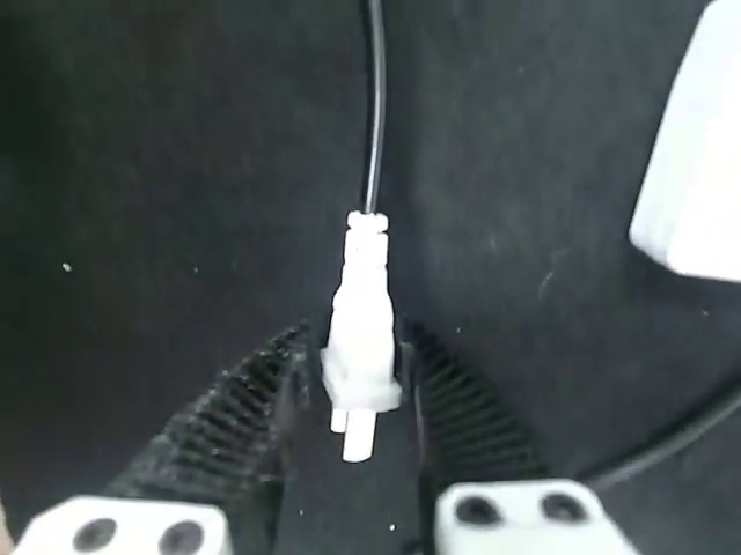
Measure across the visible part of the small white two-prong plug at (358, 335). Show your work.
Actual size ≈ 1.5 cm
Endpoints: (328, 338), (393, 333)
Size in pixels = sqrt((393 - 328)^2 + (338 - 333)^2) = 65 px
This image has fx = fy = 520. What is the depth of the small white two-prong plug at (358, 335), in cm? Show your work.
Depth = focal length * actual size / size in pixels = 520 * 1.5 / 65 = 12.0 cm
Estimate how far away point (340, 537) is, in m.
0.155
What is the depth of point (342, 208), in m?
0.119
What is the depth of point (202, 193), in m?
0.119
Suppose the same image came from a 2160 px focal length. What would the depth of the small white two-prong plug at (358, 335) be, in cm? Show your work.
Depth = focal length * actual size / size in pixels = 2160 * 1.5 / 65 = 49.8 cm
